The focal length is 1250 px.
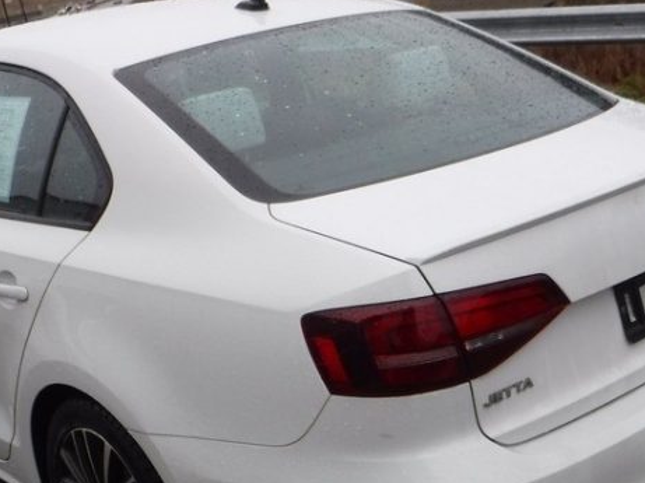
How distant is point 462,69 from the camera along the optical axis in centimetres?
367

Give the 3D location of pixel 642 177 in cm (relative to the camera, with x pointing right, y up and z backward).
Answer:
(74, 15, -290)

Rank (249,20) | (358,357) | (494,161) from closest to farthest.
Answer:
(358,357) → (494,161) → (249,20)

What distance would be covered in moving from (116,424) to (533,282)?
44.5 inches

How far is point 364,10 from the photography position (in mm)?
3973

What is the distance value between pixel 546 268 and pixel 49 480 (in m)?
1.64

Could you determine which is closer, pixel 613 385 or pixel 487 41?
pixel 613 385

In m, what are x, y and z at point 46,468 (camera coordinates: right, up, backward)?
(-0.78, -0.64, -3.51)

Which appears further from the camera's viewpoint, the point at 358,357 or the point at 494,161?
the point at 494,161

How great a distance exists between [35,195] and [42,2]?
13.2m

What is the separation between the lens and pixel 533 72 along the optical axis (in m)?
3.81

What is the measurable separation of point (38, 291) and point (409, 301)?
1233 mm

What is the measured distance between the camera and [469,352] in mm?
2540

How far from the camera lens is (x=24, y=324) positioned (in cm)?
340

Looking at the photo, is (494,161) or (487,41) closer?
(494,161)

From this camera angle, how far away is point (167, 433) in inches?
114

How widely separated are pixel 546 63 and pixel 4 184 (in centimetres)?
173

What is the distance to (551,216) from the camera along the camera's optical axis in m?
2.70

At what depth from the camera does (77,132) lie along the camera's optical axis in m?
3.41

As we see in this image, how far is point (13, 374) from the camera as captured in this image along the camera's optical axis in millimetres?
3498

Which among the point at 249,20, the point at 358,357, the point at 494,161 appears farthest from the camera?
the point at 249,20

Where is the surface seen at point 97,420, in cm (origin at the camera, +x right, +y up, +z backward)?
(-57, -45, -316)

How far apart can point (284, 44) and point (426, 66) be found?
0.41m
